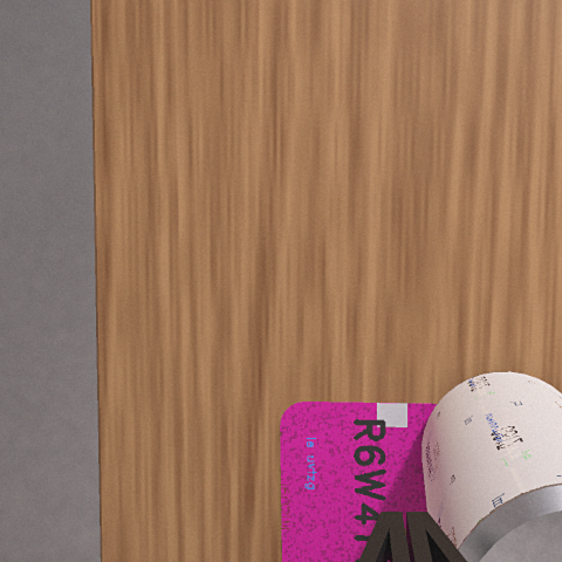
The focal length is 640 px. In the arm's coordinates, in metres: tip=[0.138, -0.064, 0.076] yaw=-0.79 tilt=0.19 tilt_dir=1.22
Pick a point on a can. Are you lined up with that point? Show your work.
Can: at (541, 481)
Going straight down, the gripper lands at: (401, 383)
Offset right in the picture ≈ 0.032 m
Offset up in the picture ≈ 0.005 m (measured in the arm's xy plane; from this camera angle, the point appears below the landing spot)
Picture right, in the arm's axes = (cos(yaw), sin(yaw)) = (cos(-0.79), sin(-0.79)) = (0.704, -0.710)
Picture up, in the arm's axes = (-sin(yaw), cos(yaw)) = (0.710, 0.704)
Move = offset right × picture right + offset up × picture up = 0.032 × (0.704, -0.710) + 0.005 × (0.710, 0.704) = (0.026, -0.019) m
Target = tip + move = (0.138, -0.064) + (0.026, -0.019) = (0.164, -0.083) m
Length of the move = √(0.026² + (-0.019)²) = 0.032 m
Lined up (within 0.02 m)? 0.032 ≥ 0.02, so no
